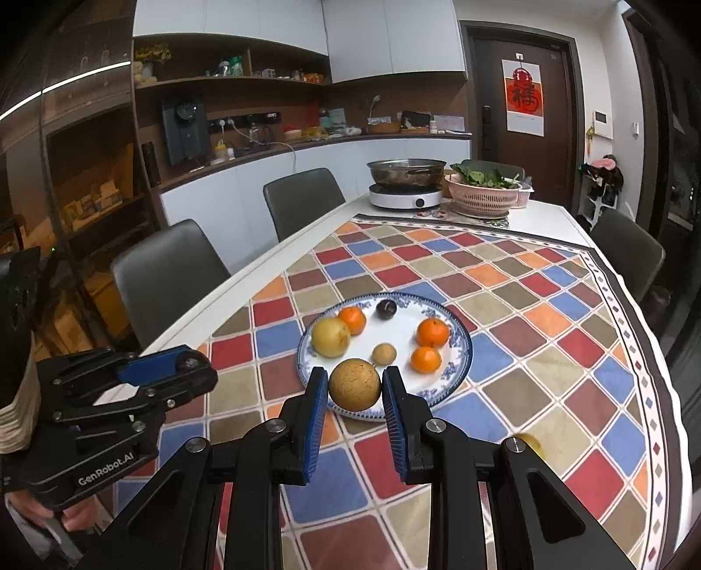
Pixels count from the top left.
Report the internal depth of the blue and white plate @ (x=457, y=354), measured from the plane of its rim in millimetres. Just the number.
12
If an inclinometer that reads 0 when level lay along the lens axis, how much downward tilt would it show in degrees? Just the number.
31
